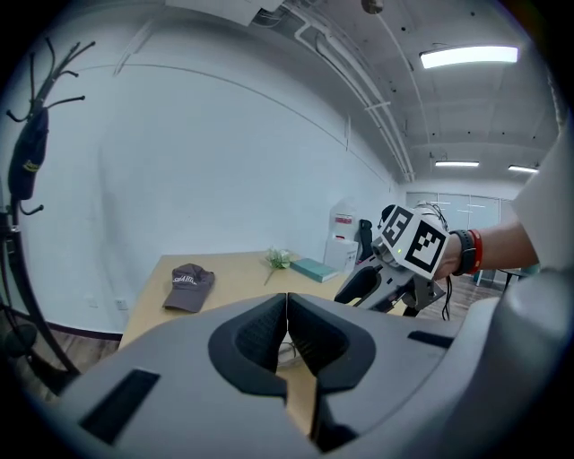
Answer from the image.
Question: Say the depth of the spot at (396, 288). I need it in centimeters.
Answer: approximately 14.7 centimetres

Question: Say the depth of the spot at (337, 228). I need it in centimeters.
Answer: approximately 174.0 centimetres

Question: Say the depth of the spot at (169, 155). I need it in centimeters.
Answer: approximately 70.7 centimetres

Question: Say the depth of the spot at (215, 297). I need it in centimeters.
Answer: approximately 46.8 centimetres

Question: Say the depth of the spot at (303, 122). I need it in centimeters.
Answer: approximately 134.3 centimetres

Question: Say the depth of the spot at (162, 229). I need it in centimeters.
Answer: approximately 75.0 centimetres

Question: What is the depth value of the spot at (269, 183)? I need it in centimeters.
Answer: approximately 121.0 centimetres

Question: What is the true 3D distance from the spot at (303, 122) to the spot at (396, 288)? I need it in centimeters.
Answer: approximately 176.5 centimetres

